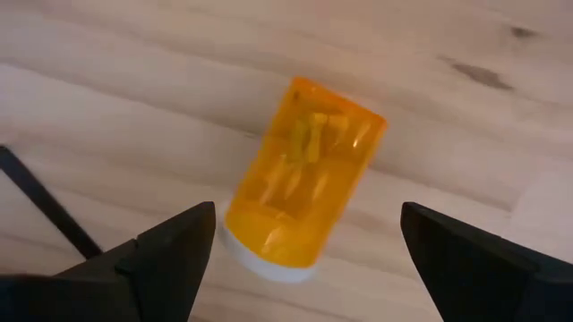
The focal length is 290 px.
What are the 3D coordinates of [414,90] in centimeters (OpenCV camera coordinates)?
(5.5, -3.0, 12.3)

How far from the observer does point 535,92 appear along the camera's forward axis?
12.0 cm

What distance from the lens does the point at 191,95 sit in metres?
0.130

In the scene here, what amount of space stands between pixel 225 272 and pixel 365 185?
3.43 inches

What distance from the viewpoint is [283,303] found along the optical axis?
0.159 m

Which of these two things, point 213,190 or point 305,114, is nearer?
point 305,114

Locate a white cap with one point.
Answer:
[276,268]

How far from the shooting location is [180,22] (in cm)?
12.1

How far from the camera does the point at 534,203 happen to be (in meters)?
0.134

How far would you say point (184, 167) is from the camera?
0.140 meters

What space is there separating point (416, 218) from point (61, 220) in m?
0.173

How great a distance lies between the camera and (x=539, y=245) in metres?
0.140

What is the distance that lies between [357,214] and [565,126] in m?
0.096

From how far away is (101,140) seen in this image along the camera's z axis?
0.139m

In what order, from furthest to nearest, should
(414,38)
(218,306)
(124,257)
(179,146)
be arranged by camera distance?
(218,306) > (179,146) > (414,38) > (124,257)

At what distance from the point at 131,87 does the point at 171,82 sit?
0.019m

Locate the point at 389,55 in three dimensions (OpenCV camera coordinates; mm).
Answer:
(43, -44, 119)

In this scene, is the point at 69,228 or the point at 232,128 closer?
the point at 232,128
